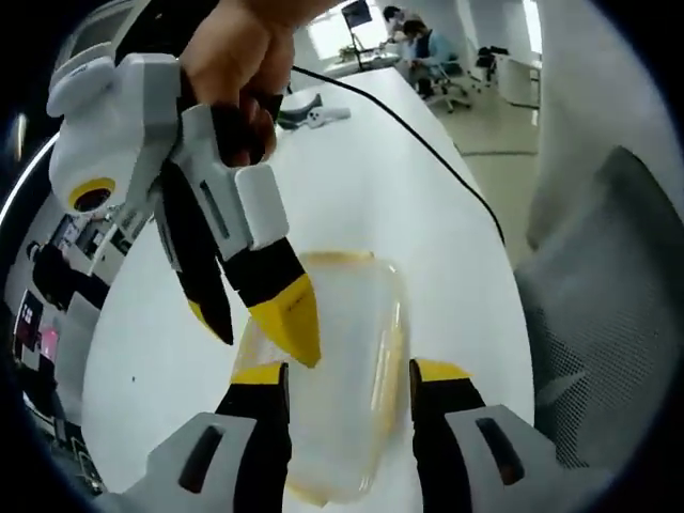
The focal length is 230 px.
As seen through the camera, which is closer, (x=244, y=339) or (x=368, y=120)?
(x=244, y=339)

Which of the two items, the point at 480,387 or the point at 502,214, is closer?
the point at 480,387

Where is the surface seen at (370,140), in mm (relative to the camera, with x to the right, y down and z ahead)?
(48, -252, 444)

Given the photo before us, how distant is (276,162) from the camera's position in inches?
20.26

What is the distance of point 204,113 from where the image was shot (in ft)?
0.197

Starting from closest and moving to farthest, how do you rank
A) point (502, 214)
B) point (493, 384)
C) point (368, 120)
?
point (493, 384) → point (368, 120) → point (502, 214)

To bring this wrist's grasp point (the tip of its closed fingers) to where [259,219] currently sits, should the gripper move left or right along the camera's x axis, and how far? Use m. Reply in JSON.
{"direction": "left", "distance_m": 0.029}

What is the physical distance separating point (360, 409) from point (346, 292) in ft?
0.406

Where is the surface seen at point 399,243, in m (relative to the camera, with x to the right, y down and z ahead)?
(0.060, -0.016, 0.262)

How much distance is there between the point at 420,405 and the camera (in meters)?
0.070

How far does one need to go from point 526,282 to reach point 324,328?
8.67 inches

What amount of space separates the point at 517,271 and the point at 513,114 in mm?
3112

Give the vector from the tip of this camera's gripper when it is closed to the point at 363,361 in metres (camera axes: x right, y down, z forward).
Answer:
(0.017, 0.046, 0.070)

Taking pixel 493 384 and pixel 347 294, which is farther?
pixel 347 294

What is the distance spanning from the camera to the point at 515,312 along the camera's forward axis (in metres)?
0.172

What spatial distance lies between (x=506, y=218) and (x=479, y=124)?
1.445 meters

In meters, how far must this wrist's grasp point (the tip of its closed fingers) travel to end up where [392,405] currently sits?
0.094

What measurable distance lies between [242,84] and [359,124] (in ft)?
1.746

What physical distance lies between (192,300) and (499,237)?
30.5 cm

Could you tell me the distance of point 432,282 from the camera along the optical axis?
0.221 m

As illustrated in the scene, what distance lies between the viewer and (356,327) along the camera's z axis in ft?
0.709

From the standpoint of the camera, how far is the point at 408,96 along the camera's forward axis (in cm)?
59.4

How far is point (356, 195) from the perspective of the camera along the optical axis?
1.107ft

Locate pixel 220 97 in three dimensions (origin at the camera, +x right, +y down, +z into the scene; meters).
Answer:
(-0.051, -0.064, 0.063)

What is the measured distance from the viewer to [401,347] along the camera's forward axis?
192mm

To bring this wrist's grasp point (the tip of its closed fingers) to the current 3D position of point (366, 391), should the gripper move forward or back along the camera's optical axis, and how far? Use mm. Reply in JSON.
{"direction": "forward", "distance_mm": 51}

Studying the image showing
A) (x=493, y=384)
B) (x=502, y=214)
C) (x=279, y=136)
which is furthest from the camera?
(x=502, y=214)
